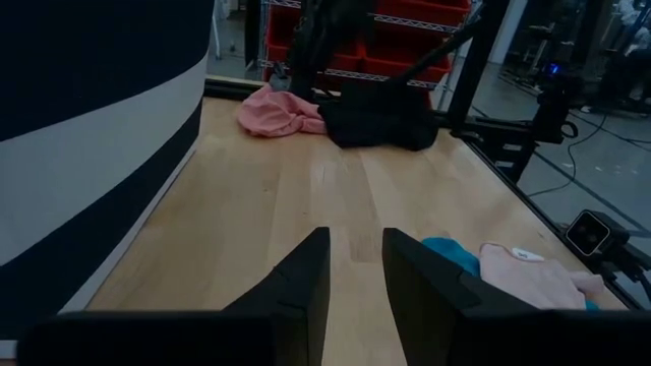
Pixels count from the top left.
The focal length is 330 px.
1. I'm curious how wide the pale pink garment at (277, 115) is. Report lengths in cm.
about 14.6 centimeters
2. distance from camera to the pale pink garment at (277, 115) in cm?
about 60.9 centimeters
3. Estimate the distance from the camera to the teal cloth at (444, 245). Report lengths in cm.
about 35.1 centimeters
